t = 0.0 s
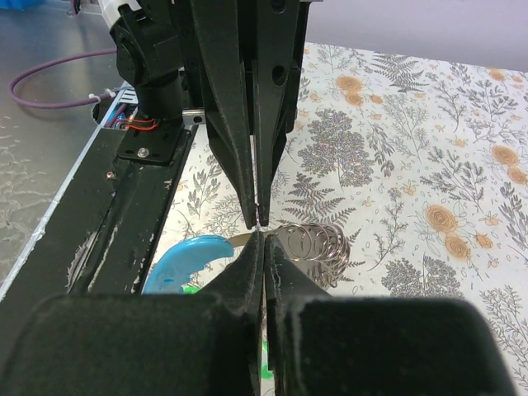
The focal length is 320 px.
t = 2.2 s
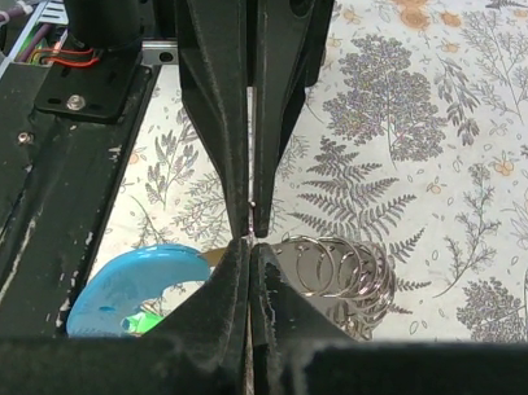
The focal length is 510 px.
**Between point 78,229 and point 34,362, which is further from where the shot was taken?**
point 78,229

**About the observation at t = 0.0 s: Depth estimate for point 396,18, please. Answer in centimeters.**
about 61.5 cm

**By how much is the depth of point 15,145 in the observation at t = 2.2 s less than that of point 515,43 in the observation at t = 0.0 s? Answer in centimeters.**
24.0 cm

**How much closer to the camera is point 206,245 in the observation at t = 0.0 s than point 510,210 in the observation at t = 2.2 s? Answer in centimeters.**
21.3 cm

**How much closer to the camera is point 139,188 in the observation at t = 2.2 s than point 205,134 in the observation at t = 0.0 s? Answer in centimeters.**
8.0 cm

